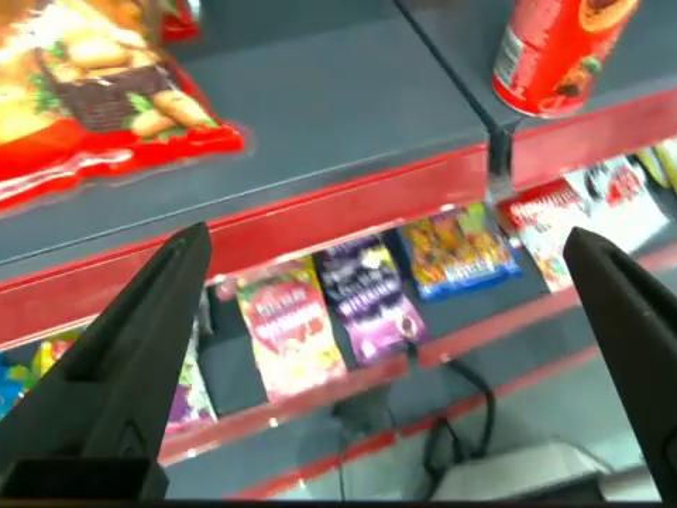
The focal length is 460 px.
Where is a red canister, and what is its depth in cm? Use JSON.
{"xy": [562, 34], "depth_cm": 26.1}
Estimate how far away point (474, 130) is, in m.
0.30
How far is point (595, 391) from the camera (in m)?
1.08
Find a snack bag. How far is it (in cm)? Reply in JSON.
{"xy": [282, 305], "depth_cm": 63.7}
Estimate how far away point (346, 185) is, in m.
0.28
